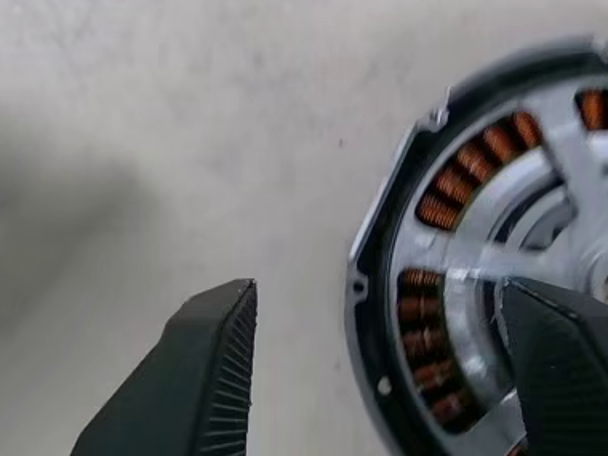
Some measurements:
[INFO] depth reading for pixel (402, 440) (inches): 4.5
[INFO] pixel (277, 23) depth value (inches): 6.0
[INFO] depth at pixel (367, 114) (inches): 5.7
[INFO] pixel (109, 120) z distance from camera (inches): 6.1
[INFO] distance camera to pixel (221, 79) (inches): 6.0
[INFO] pixel (360, 156) / pixel (228, 74) distance (inches): 1.5
[INFO] pixel (228, 74) camera range (inches): 6.0
[INFO] pixel (360, 156) depth from viewpoint (inches): 5.6
